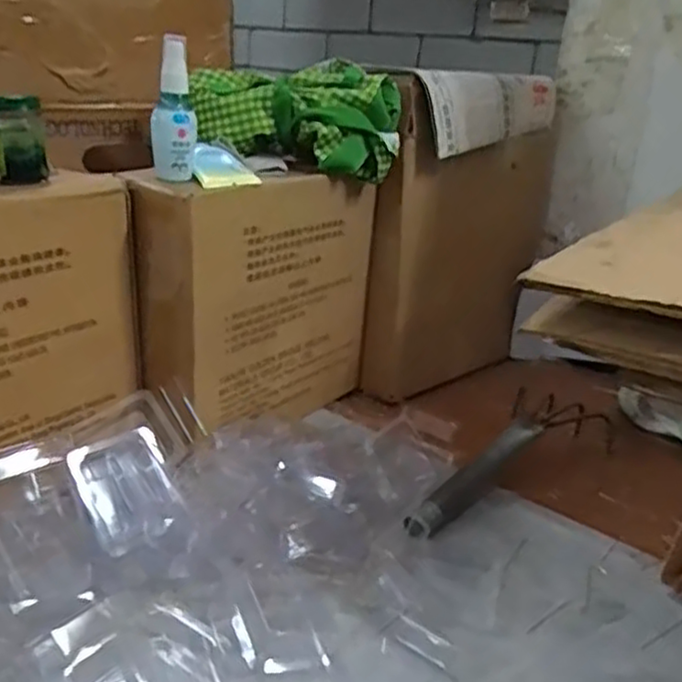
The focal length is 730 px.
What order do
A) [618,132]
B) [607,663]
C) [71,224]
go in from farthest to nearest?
1. [618,132]
2. [71,224]
3. [607,663]

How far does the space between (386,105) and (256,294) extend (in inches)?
9.26

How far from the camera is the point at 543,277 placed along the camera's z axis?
1.635 ft

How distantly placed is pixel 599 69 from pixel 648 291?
0.651 meters

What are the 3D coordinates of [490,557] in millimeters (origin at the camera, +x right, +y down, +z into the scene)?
(128, 185, 622)

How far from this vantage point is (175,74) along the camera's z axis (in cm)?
62.4

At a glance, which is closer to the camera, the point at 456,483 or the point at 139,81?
the point at 456,483

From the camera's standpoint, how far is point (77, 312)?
62.8 centimetres

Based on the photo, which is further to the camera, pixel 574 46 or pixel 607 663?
pixel 574 46

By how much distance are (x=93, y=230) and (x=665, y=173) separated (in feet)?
2.434

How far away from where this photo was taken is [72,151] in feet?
2.633

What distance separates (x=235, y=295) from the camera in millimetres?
689

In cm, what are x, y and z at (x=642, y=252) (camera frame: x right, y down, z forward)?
(22.0, -6.5, 53.2)

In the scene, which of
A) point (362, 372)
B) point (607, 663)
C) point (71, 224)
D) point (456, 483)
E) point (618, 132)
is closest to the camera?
point (607, 663)

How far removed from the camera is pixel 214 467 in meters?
0.684

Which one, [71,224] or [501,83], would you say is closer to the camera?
[71,224]

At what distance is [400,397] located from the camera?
92.6 cm

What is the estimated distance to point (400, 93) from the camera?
79.4 cm

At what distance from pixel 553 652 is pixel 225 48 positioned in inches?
30.09

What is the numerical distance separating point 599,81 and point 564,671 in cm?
79.2

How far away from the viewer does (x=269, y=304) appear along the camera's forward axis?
2.414ft

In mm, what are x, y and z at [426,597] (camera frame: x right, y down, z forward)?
(67, 200, 569)

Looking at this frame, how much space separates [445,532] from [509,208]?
52.2 cm
